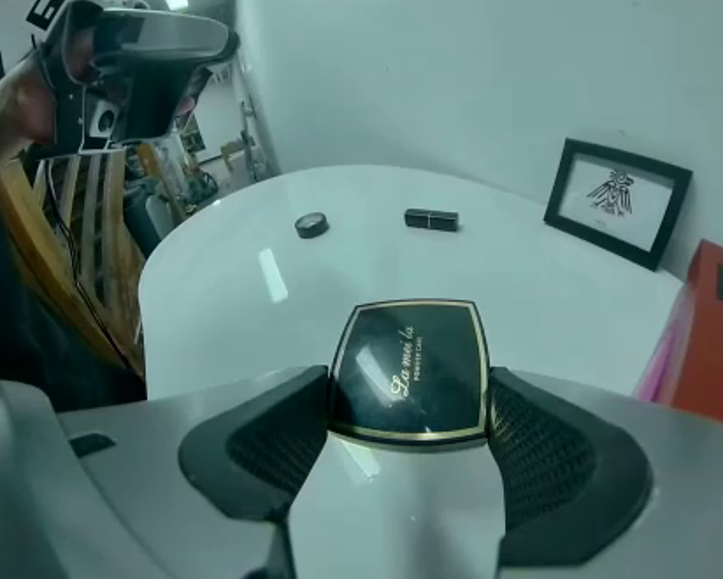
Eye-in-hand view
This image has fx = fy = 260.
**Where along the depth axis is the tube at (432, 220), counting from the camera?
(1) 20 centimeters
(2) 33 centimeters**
(2) 33 centimeters

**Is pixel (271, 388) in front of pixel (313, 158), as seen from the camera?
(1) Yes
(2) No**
(1) Yes

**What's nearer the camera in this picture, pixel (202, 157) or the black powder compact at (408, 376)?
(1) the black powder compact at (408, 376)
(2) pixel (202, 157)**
(1) the black powder compact at (408, 376)

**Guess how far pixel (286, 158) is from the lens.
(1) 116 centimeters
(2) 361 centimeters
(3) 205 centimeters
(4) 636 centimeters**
(3) 205 centimeters

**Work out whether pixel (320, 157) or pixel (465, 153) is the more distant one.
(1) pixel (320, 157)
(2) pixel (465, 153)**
(1) pixel (320, 157)

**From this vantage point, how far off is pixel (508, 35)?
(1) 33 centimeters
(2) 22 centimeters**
(2) 22 centimeters

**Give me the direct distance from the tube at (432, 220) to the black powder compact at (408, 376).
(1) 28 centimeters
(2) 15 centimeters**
(1) 28 centimeters

